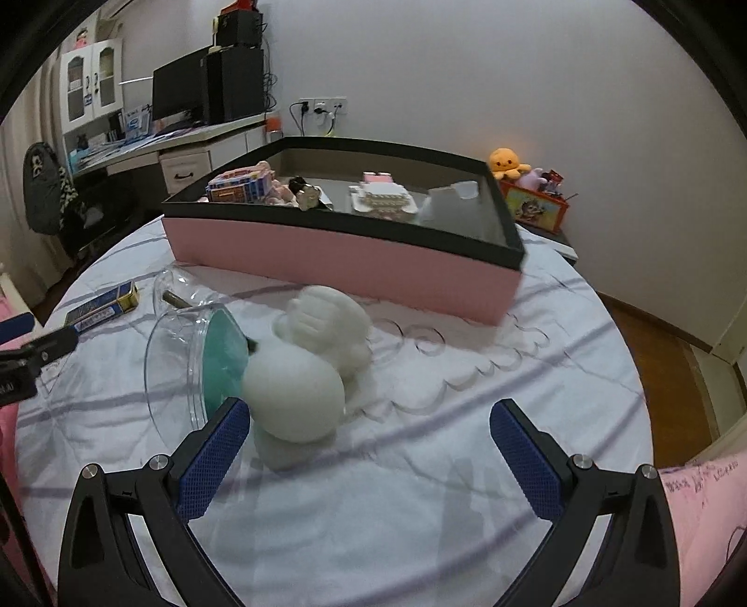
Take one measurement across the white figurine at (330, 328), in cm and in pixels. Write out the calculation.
Real span ≈ 4.3 cm
Opposite edges: (291, 302), (370, 354)
Span in pixels = √((370 - 291)² + (354 - 302)²) = 95 px
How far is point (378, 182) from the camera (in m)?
0.178
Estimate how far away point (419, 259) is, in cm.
16.0
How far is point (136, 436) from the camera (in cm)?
10.4
